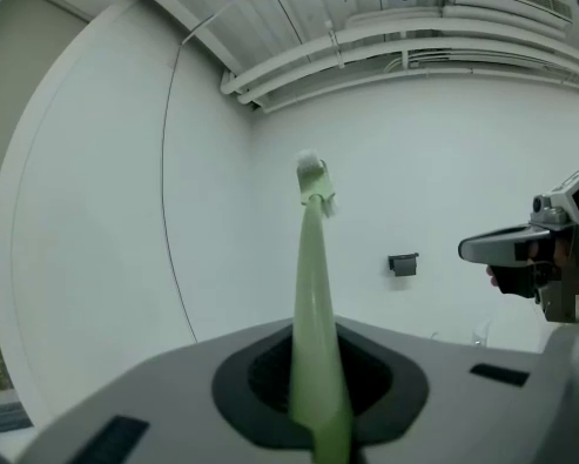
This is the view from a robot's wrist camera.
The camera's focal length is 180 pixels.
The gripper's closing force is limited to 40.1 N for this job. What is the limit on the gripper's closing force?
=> 40.1 N
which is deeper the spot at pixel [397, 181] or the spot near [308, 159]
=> The spot at pixel [397, 181].
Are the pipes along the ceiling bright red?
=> No, they're white.
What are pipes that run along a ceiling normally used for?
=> Carrying water, air or cables.
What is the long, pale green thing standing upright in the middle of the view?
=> It looks like the handle of a brush, with its head at the far end.
